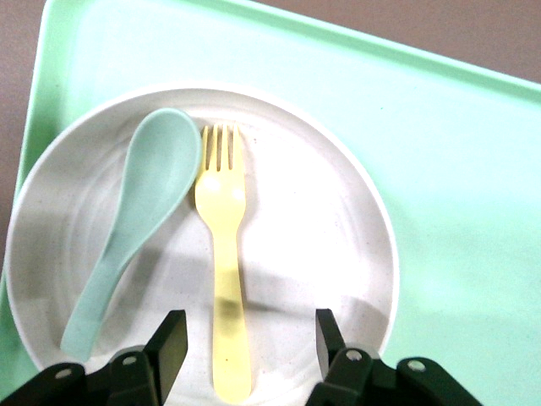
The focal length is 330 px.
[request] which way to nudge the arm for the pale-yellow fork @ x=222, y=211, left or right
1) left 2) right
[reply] 1) left
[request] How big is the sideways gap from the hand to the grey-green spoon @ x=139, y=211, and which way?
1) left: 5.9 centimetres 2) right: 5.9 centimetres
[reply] 1) left: 5.9 centimetres
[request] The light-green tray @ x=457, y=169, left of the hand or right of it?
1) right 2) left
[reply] 1) right
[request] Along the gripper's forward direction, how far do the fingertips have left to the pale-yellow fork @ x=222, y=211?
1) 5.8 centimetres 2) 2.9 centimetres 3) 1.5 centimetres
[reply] 3) 1.5 centimetres
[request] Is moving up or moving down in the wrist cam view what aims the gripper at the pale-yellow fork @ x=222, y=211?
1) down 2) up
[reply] 2) up
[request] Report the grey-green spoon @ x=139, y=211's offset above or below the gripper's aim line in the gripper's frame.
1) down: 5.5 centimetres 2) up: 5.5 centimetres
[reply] 2) up: 5.5 centimetres
